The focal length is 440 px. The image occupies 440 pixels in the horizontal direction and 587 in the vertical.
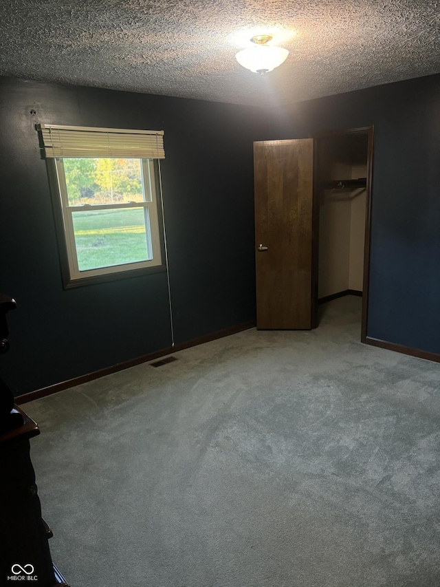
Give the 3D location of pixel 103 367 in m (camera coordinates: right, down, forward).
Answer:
(-1.02, 0.65, 3.85)

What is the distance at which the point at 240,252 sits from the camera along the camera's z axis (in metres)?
4.77

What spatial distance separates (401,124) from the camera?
3781mm

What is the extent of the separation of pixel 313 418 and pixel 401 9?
2.41 meters

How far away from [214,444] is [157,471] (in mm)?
410

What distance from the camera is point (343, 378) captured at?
3592 mm

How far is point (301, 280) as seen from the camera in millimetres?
4730

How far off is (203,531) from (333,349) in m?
2.53

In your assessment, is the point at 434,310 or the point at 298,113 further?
the point at 298,113

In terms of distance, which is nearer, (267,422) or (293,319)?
(267,422)

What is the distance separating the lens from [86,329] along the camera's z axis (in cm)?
371

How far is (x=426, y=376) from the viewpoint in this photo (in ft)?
11.8

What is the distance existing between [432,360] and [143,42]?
338 cm

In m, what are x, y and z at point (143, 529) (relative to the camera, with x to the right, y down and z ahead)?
(-0.36, 1.11, 2.07)

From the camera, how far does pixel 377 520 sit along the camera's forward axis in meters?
2.07

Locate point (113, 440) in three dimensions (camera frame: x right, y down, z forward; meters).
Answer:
(-0.69, 0.95, 2.84)

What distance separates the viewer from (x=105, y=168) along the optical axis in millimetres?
3660

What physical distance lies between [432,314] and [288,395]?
1556 millimetres

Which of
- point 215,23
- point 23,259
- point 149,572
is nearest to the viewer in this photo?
point 149,572

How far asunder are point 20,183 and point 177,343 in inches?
79.7

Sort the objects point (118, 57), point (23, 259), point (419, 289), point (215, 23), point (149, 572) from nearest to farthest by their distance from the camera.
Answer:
point (149, 572), point (215, 23), point (118, 57), point (23, 259), point (419, 289)

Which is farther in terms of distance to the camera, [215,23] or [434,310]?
[434,310]

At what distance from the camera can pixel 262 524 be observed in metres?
2.07
